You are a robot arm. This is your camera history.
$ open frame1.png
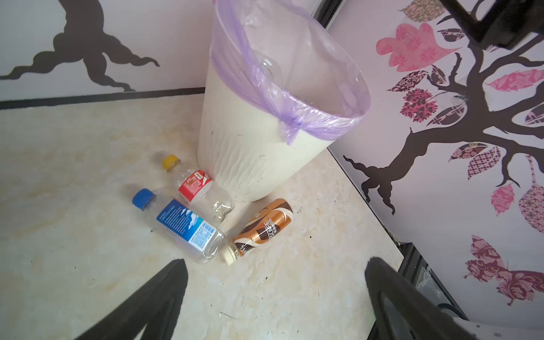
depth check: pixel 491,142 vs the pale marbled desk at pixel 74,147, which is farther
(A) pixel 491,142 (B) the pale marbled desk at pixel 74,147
A
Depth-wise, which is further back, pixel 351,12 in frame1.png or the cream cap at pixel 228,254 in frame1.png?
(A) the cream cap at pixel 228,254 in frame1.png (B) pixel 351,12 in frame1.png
B
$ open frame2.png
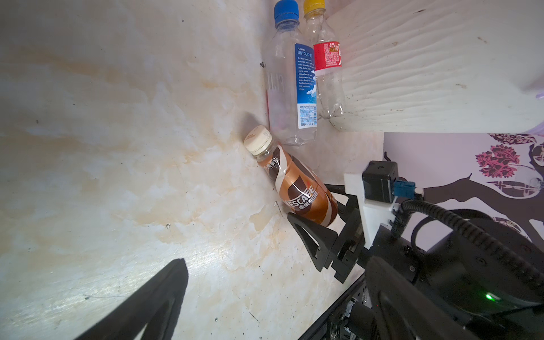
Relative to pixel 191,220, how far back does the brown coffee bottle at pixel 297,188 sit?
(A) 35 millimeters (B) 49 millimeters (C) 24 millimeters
B
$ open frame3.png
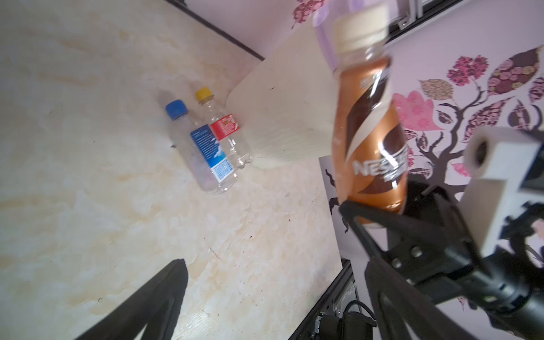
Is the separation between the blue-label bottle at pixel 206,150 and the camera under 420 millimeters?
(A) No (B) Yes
B
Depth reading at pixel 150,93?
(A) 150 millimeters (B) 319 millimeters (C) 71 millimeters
B
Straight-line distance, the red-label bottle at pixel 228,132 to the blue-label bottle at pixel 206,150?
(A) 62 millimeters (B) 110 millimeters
A
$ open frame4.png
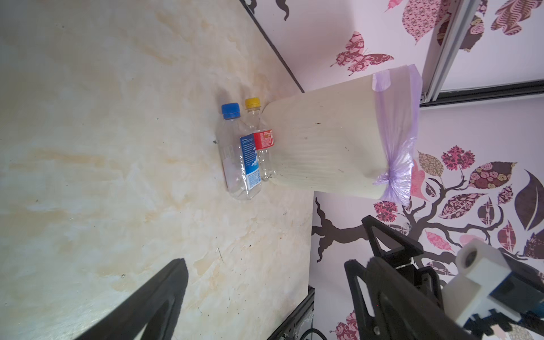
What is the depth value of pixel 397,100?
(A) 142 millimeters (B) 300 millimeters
B
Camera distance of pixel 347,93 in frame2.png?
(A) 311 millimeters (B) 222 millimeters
A
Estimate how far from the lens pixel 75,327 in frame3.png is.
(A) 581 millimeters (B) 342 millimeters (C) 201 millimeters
C
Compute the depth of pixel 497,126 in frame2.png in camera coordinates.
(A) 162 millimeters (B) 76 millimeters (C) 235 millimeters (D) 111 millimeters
C
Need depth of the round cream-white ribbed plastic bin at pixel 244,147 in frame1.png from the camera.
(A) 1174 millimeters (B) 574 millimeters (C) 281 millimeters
C
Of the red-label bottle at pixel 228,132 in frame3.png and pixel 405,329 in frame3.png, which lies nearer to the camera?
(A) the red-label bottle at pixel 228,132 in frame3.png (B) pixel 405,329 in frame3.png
B
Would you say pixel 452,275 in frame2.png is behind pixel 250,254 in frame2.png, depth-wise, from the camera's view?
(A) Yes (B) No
B
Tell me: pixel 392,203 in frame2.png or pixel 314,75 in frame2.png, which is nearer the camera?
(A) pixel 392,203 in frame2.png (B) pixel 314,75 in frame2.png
A
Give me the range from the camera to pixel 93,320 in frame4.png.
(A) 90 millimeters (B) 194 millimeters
B
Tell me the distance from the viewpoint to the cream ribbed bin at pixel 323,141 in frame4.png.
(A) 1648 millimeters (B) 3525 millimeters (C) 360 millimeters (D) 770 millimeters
C
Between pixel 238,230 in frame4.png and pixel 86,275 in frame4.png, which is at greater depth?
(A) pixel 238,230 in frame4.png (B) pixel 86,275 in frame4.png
A
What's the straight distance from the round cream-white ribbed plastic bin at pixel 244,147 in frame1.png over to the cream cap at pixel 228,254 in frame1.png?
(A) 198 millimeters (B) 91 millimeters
A
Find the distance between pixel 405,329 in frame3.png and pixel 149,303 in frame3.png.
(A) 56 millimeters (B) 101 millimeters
B
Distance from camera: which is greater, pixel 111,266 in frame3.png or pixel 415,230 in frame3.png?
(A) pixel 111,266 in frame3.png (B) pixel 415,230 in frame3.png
A
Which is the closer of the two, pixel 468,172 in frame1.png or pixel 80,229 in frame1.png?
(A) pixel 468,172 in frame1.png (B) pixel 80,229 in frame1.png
B
